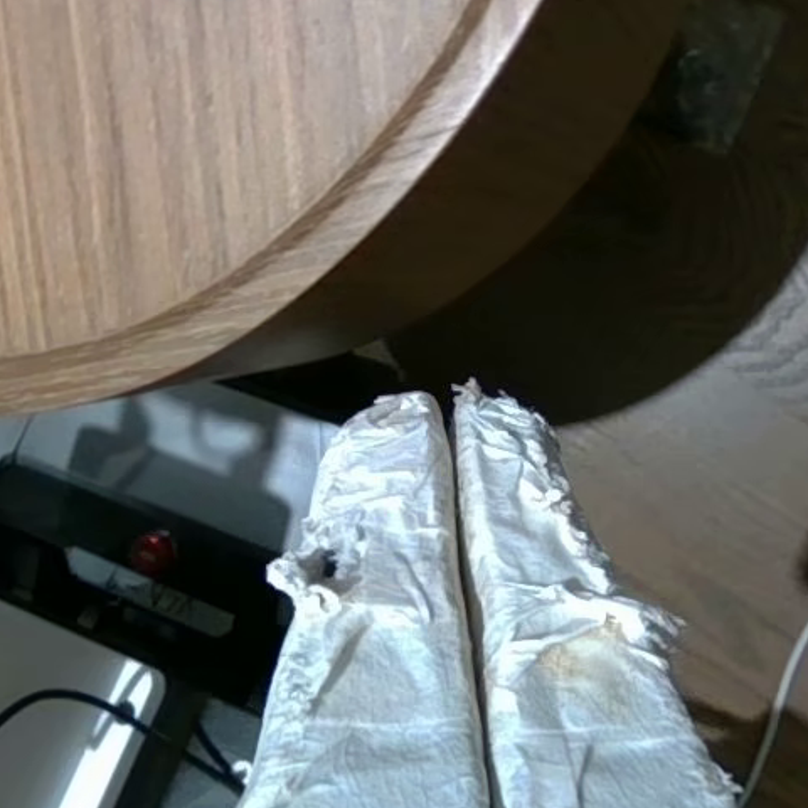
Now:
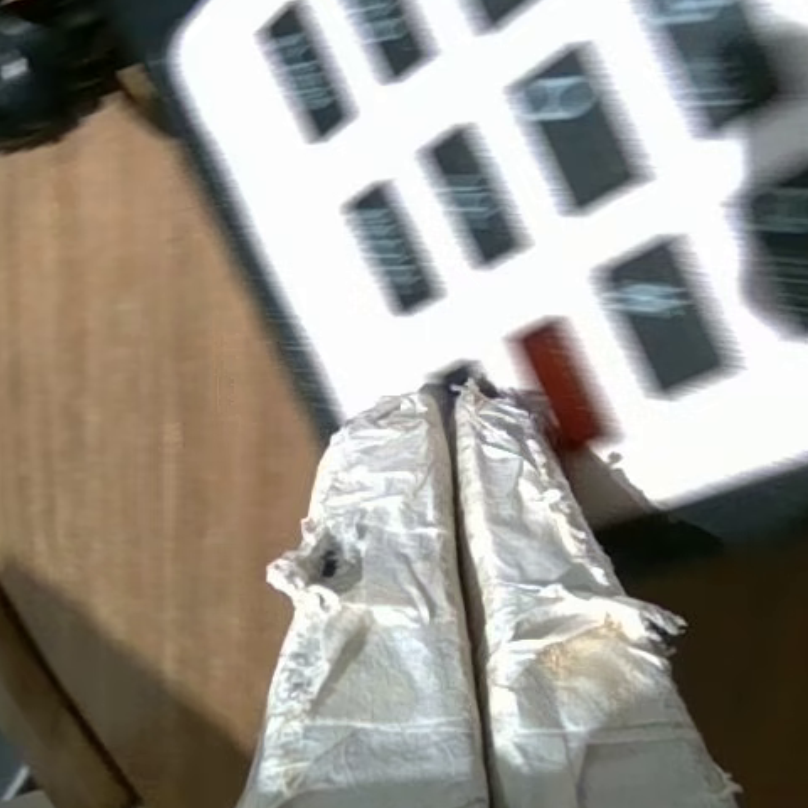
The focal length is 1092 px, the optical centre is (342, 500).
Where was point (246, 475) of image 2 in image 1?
out of view
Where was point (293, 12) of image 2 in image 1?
out of view
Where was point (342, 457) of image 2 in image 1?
on the gripper
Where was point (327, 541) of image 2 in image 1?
on the gripper
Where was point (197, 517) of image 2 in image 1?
out of view
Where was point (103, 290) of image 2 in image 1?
out of view
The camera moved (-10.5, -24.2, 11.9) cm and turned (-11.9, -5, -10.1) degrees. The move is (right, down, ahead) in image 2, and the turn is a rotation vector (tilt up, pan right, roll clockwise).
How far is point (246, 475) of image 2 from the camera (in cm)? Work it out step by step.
Same point in image 1: out of view, so can't triangulate
Depth ~ 17.5 cm
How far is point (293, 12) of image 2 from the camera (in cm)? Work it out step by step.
Same point in image 1: out of view, so can't triangulate
Depth ~ 12.1 cm
